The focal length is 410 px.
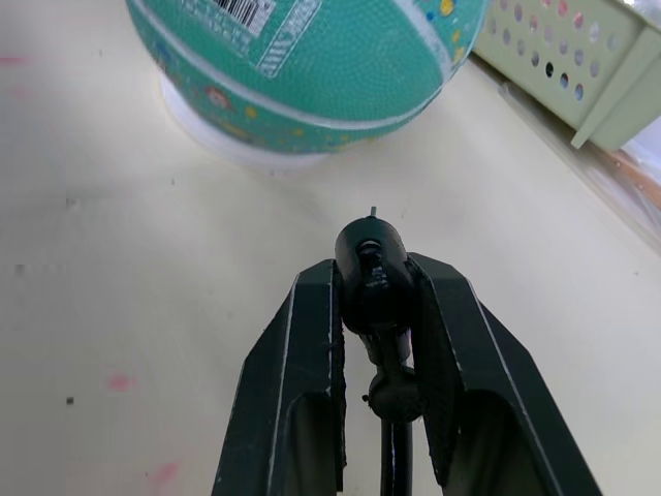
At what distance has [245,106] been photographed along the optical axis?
17.0 centimetres

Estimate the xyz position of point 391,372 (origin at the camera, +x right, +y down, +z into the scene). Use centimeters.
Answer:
(1.5, 3.0, 9.2)

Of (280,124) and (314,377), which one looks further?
(280,124)

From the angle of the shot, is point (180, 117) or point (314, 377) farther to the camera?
point (180, 117)

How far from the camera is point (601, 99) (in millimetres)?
378

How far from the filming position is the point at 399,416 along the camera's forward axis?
0.304 ft

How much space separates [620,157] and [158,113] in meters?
0.449

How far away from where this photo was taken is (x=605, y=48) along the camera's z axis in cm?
36.2

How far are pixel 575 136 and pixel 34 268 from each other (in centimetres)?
46.0

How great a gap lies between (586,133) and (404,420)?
41.6cm

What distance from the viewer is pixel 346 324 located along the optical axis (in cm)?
8.8

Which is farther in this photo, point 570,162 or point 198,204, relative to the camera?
point 570,162

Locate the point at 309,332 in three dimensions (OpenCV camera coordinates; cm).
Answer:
(-0.3, 1.5, 6.8)

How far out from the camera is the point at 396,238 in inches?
3.87

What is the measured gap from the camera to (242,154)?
22.3cm

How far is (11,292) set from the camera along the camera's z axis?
0.463 ft

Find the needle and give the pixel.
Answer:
[373,213]

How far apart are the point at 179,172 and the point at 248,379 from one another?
16.6cm
